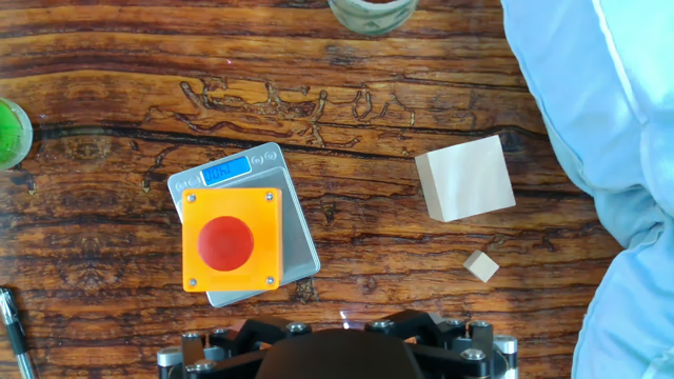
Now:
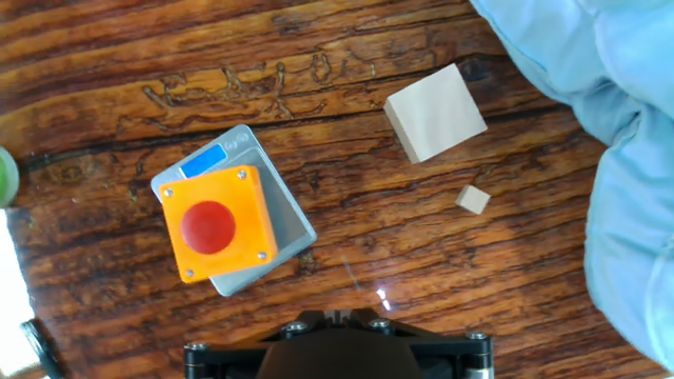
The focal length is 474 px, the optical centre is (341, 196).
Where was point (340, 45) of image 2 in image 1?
[386, 88]
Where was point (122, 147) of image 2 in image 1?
[146, 136]
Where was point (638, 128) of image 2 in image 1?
[659, 239]
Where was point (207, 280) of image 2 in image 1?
[205, 291]
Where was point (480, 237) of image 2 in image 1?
[479, 303]
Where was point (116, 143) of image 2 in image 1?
[140, 131]
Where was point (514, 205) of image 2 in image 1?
[518, 280]
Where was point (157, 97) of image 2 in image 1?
[193, 95]
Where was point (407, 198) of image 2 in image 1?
[417, 249]
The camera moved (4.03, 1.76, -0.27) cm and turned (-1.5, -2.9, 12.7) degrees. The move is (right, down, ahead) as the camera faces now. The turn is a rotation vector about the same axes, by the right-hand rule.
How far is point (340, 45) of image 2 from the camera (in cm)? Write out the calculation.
Match in image 1: (386, 88)
Lens distortion: small
Without the rotation = (386, 88) rotated by (1.5, 2.9, -12.7) degrees = (384, 64)
Disparity in x = 384 - 340 = 44 px
Pixels from centre = 384 - 341 = 43 px
Depth = (focal length * move right - pixels from centre * move ahead) / disparity = (474 * 4.03 - 43 * (-0.27)) / 44 = (1910.22 - (-11.61)) / 44 = 1921.83 / 44 = 43.7 cm
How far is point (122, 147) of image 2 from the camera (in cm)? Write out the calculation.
Match in image 1: (146, 136)
Lens distortion: small
Without the rotation = (146, 136) rotated by (1.5, 2.9, -12.7) degrees = (163, 166)
Disparity in x = 163 - 122 = 41 px
Pixels from centre = 163 - 341 = -178 px
Depth = (focal length * move right - pixels from centre * move ahead) / disparity = (474 * 4.03 - (-178) * (-0.27)) / 41 = (1910.22 - 48.06) / 41 = 1862.16 / 41 = 45.4 cm
